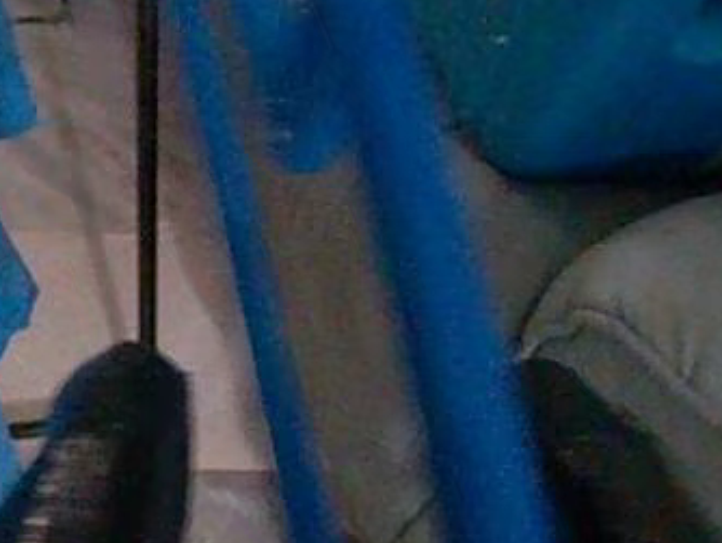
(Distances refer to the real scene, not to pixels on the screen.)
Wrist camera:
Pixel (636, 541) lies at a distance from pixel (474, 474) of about 1.3 centimeters.
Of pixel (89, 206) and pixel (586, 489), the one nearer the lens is pixel (586, 489).
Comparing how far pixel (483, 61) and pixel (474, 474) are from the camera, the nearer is pixel (474, 474).
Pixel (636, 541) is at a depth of 6.6 centimeters.
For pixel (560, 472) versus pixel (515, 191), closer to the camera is pixel (560, 472).
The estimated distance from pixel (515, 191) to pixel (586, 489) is 47.9 centimeters.
